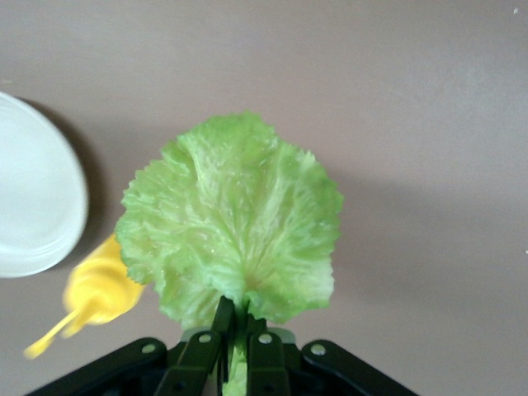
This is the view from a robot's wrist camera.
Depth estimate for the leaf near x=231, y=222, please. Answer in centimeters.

approximately 14 cm

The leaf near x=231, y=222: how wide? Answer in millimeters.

approximately 110 mm

